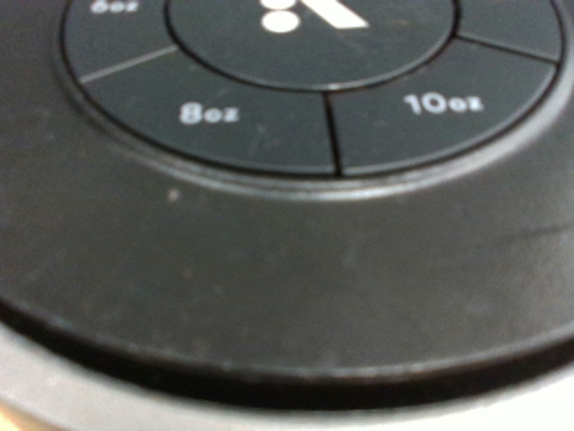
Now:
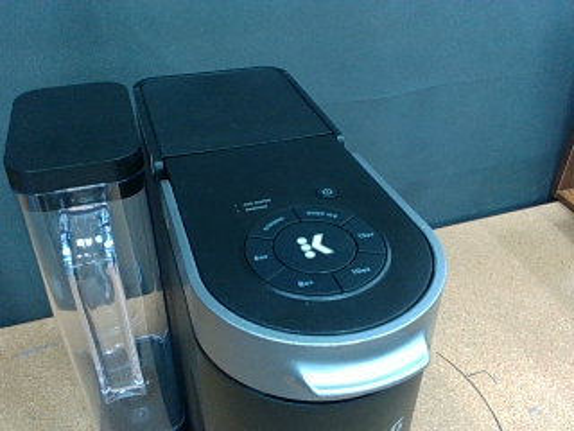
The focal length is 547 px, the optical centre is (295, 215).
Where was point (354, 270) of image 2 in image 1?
[418, 99]
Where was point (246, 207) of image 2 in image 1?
out of view
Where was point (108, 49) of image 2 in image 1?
out of view
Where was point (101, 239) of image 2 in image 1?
out of view
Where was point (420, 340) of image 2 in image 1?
out of view
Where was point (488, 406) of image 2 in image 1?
out of view
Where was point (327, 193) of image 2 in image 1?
out of view
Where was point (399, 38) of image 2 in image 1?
out of view
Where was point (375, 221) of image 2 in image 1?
out of view
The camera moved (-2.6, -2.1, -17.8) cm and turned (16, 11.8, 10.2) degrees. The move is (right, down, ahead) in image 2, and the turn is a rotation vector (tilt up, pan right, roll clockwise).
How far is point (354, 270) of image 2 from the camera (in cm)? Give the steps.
Same point in image 1: (418, 99)
Lens distortion: small
Without the rotation = (418, 99) rotated by (-16, -11.8, -10.2) degrees = (294, 245)
Disparity in x = 294 - 354 = -60 px
Pixels from centre = 294 - 295 = -1 px
Depth = (focal length * move right - pixels from centre * move ahead) / disparity = (547 * (-2.6) - (-1) * (-17.8)) / (-60) = (-1422.2 - 17.8) / (-60) = -1440 / (-60) = 24.0 cm
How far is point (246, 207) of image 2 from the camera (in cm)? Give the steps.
Same point in image 1: out of view, so can't triangulate
Estimated depth: about 28.4 cm
